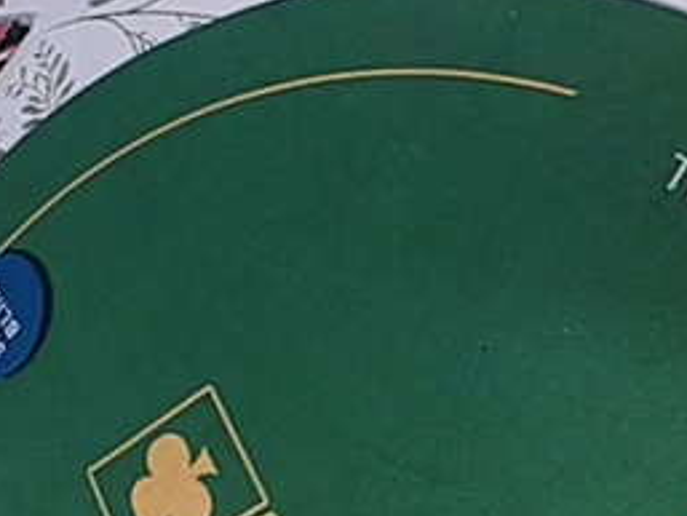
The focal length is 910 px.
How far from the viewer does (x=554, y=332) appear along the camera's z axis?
0.244 m

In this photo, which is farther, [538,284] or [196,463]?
[196,463]

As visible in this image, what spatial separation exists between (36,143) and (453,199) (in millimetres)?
172

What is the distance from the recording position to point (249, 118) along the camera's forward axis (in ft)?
0.996

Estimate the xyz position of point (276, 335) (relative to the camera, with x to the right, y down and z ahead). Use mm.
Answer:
(-20, 24, 277)

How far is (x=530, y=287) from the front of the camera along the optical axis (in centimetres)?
25.0

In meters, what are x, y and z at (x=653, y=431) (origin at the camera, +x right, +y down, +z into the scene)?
(0.081, 0.045, 0.226)

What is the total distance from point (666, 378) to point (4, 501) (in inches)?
8.86

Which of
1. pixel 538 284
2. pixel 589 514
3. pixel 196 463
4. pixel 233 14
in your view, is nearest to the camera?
pixel 589 514

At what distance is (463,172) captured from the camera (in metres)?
0.268

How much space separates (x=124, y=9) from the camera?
1.132 ft

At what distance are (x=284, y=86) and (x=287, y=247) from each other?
2.23 inches

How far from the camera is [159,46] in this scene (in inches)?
12.97

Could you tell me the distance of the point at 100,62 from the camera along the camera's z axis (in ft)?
1.121

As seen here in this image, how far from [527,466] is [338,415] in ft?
0.190

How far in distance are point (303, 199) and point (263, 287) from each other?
30mm

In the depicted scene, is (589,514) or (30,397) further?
(30,397)

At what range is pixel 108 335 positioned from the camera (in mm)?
302

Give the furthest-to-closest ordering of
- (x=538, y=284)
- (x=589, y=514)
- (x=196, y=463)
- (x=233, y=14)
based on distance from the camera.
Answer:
(x=233, y=14), (x=196, y=463), (x=538, y=284), (x=589, y=514)

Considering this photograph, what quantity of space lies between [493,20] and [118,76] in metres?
0.144

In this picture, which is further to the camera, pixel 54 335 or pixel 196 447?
pixel 54 335

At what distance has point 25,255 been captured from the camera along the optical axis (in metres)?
0.325

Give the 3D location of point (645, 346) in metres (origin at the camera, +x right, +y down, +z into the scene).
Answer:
(0.081, 0.023, 0.234)
